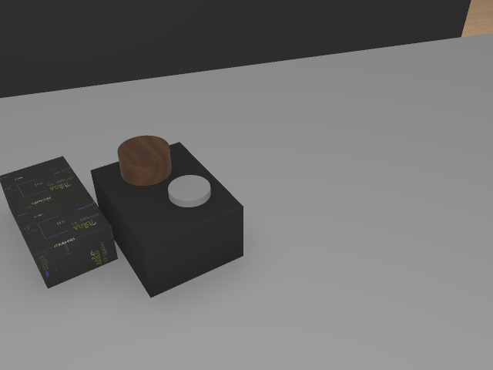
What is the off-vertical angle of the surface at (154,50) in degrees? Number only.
0

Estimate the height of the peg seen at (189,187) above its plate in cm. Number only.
0.6

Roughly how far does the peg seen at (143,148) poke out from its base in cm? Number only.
2.1

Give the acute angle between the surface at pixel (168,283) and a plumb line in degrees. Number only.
0

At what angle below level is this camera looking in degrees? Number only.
37

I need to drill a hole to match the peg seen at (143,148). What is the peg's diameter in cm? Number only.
4.1

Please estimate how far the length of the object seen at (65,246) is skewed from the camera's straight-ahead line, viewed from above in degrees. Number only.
35

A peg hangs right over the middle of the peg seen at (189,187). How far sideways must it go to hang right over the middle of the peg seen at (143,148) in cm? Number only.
4.9

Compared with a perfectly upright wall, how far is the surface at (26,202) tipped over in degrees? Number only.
90

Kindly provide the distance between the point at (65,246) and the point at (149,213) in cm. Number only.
6.6

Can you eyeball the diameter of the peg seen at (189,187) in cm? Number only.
3.2

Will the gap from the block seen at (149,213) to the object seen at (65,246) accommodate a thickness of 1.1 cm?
No.

